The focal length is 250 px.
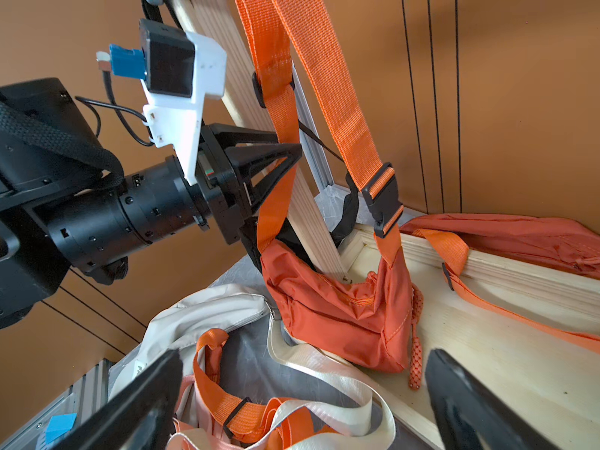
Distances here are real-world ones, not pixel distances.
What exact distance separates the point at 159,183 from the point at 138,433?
16.2 centimetres

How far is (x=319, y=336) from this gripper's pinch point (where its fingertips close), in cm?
28.8

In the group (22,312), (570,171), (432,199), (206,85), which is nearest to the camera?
(206,85)

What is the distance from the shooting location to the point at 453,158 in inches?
17.15

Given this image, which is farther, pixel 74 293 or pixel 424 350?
pixel 74 293

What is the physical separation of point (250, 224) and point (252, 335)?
0.242m

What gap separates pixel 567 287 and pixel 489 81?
10.20 inches

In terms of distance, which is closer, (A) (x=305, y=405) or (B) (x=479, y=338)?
(A) (x=305, y=405)

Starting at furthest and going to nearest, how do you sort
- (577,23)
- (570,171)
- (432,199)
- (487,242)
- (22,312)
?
(432,199)
(487,242)
(570,171)
(577,23)
(22,312)

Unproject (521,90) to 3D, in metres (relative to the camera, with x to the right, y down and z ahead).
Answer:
(0.279, -0.157, 0.308)

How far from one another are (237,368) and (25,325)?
444 mm

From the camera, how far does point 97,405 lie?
52.8 centimetres

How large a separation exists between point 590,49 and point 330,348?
16.73 inches

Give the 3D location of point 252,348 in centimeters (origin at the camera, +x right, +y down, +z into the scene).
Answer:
(-8.7, 21.4, 47.7)

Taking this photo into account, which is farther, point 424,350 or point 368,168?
point 424,350

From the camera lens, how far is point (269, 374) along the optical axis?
428mm

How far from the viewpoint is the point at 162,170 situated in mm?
205

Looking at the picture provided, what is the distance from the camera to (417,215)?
1.859 feet

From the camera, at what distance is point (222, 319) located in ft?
1.467

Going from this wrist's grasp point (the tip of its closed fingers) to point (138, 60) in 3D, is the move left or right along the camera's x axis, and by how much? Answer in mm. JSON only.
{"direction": "left", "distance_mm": 98}

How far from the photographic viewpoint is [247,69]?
0.845 feet

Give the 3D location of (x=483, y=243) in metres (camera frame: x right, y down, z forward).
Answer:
(0.307, 0.029, 0.415)

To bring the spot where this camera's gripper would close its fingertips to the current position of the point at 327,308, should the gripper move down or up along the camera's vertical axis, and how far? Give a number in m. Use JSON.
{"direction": "down", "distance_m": 0.069}

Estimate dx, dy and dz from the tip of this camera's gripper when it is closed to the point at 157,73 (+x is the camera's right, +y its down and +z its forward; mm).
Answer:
(-86, -132, 51)

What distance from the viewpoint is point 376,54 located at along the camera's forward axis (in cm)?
42.8

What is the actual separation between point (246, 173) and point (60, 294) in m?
0.583

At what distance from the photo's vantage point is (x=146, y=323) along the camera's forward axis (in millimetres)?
649
